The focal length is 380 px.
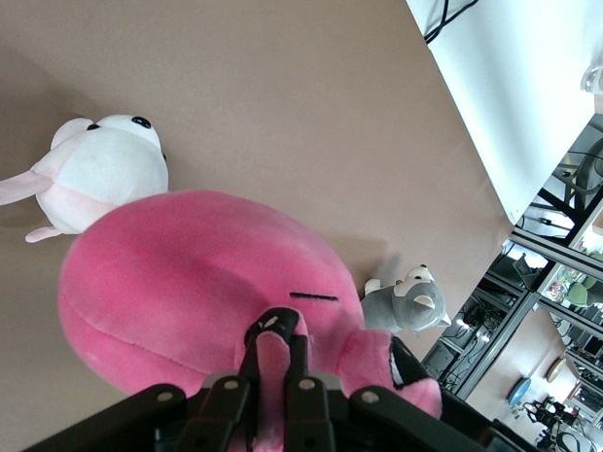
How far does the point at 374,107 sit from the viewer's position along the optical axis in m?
0.625

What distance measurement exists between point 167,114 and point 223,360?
0.368 meters

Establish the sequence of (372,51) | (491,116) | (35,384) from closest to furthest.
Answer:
(35,384) → (372,51) → (491,116)

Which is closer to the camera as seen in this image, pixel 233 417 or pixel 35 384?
pixel 233 417

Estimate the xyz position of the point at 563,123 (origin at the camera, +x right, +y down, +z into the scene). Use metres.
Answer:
(0.714, -0.279, 1.020)

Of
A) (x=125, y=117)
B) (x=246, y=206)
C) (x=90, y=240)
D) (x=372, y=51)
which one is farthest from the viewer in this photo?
(x=372, y=51)

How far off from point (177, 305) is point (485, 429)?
163mm

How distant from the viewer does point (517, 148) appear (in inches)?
36.87

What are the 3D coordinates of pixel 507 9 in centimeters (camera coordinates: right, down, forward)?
(38.8, -40.9, 70.7)

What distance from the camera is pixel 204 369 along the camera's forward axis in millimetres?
157

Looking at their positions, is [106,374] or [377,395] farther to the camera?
[106,374]

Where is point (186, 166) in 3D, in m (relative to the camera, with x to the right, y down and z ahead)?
(-0.149, -0.076, 0.485)

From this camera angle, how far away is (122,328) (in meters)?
0.162

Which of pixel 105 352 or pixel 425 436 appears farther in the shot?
pixel 105 352

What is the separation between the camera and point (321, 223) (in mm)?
662

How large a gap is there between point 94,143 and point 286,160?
30.9 cm

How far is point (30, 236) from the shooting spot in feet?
1.270

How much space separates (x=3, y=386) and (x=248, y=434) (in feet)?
1.656

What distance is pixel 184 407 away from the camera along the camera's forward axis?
0.111 meters

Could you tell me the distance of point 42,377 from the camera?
474mm

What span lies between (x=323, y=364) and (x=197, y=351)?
2.16 inches

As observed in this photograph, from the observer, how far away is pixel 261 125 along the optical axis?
1.713 ft

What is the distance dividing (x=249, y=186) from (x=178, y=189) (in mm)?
104
